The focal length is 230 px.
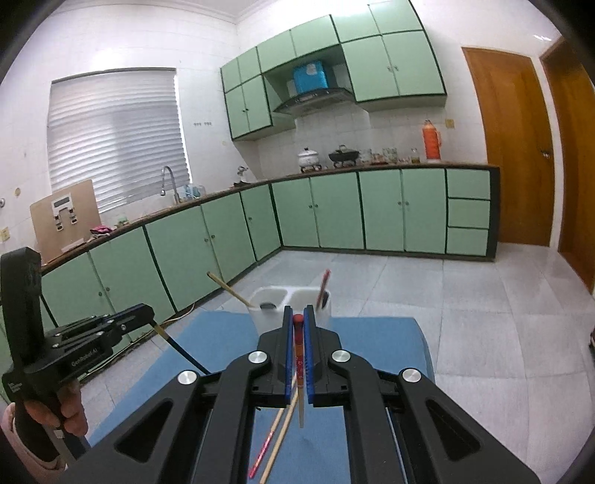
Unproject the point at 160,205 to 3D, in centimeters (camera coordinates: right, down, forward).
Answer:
(-128.1, -44.6, 182.7)

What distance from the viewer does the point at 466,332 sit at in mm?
906

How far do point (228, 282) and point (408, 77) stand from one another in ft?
7.800

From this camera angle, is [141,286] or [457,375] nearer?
[457,375]

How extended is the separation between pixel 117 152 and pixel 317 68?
205.4cm

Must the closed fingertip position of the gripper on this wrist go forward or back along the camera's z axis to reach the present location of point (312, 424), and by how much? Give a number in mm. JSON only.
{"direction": "forward", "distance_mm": 147}

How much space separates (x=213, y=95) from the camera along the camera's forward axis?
212.9 cm

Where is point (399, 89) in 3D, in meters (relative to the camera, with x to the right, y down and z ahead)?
(0.824, -1.326, 1.362)

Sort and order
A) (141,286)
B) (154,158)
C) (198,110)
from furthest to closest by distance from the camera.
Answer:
(198,110), (154,158), (141,286)

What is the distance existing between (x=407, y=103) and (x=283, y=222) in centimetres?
176.2

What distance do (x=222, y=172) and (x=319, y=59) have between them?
1.672 meters

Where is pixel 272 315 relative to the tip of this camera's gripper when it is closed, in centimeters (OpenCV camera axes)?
(-4.6, 7.3, 26.3)

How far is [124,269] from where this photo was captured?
116.8 cm

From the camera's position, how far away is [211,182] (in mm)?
2307

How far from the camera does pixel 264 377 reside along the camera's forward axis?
6.9cm

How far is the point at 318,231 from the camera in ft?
7.368

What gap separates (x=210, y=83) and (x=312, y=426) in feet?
10.204

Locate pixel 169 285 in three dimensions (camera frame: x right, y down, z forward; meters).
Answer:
(-0.931, 0.228, 1.459)

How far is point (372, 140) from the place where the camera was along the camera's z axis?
2.085m

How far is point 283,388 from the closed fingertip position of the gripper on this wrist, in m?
0.066

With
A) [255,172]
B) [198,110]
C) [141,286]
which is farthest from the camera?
[255,172]

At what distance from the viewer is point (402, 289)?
1.425 meters

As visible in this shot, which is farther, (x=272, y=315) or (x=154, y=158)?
(x=154, y=158)

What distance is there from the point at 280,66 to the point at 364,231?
1.905m

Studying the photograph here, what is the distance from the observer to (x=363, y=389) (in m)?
0.057

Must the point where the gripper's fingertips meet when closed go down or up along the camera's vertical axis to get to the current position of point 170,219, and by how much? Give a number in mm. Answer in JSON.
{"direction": "up", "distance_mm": 278}

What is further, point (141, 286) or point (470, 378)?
point (141, 286)
